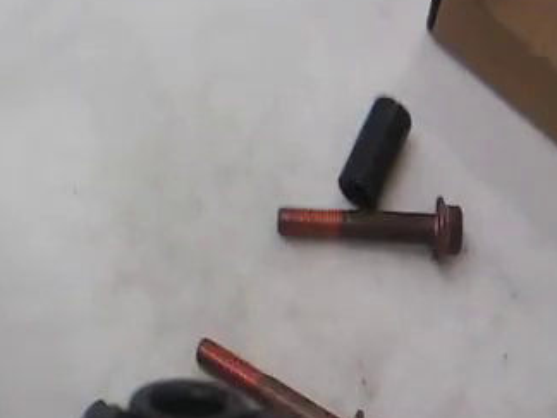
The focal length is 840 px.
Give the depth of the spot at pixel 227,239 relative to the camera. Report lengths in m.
Depth: 0.310 meters.
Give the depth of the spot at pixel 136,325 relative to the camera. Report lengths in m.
Depth: 0.301 meters.
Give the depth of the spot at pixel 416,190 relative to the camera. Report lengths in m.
Depth: 0.310 meters.
